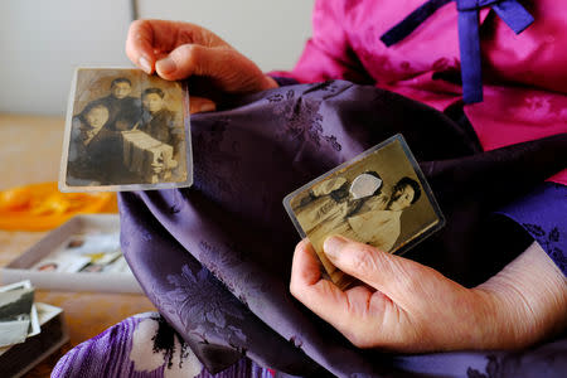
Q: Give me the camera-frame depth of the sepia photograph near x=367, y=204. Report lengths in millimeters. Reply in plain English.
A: Roughly 377 millimeters from the viewpoint.
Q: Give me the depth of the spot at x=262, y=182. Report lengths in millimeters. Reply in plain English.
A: Roughly 400 millimeters from the viewpoint.
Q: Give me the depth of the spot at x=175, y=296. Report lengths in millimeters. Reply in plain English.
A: Roughly 378 millimeters from the viewpoint.
